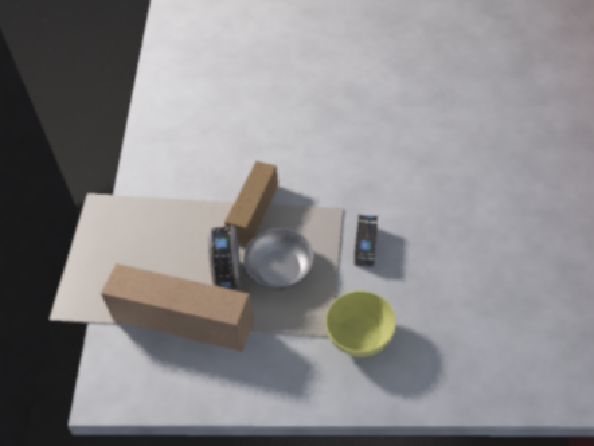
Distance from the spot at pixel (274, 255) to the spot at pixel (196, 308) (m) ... 0.17 metres
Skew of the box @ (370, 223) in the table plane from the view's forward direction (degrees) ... 11 degrees
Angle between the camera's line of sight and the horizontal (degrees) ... 54 degrees
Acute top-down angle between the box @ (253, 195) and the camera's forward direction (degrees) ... 24 degrees
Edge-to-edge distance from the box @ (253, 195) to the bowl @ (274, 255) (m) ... 0.01 metres
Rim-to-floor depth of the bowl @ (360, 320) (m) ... 0.03 metres
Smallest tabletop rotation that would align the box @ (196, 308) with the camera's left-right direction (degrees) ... 17 degrees
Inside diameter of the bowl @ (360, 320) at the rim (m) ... 0.09 metres
